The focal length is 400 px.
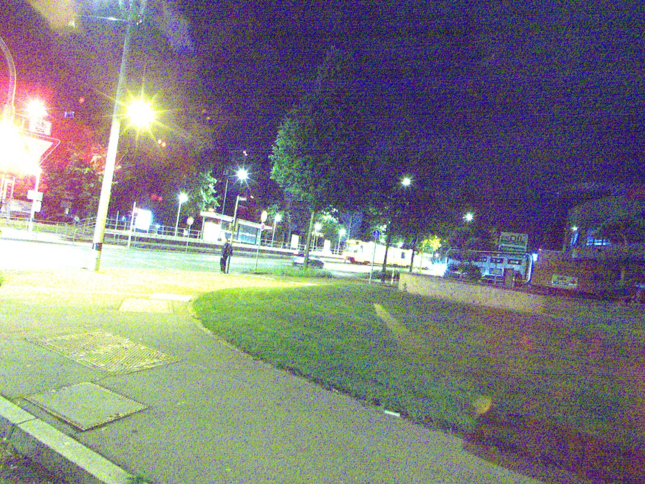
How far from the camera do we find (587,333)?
253 inches

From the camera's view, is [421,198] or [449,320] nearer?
[449,320]

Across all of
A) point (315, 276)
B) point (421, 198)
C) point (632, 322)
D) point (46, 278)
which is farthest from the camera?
point (421, 198)

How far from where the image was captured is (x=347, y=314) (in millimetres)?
6740

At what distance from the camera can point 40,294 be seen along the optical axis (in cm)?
769

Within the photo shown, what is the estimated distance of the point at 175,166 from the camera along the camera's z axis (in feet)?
181

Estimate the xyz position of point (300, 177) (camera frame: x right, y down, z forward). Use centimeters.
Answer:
(-131, -368, 2352)

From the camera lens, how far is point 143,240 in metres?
37.6

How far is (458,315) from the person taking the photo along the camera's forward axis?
662cm

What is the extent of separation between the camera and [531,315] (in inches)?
272

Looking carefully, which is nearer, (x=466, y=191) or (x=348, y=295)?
(x=348, y=295)

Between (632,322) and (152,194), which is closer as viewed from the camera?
(632,322)

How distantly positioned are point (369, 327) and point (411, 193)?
3103cm

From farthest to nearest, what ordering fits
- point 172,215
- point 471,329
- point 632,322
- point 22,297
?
point 172,215, point 632,322, point 22,297, point 471,329

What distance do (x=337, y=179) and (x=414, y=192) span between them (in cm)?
1443

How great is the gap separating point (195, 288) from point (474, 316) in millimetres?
7546

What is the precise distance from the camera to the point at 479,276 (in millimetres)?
14352

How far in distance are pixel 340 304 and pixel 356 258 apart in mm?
53704

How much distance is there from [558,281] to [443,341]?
200 feet

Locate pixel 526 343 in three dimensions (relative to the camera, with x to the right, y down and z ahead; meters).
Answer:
(2.84, 1.37, 5.71)

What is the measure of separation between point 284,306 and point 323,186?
1627 centimetres

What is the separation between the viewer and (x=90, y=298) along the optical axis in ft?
25.9

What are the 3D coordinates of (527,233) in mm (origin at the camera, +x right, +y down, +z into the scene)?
(29736, -1172, 59955)
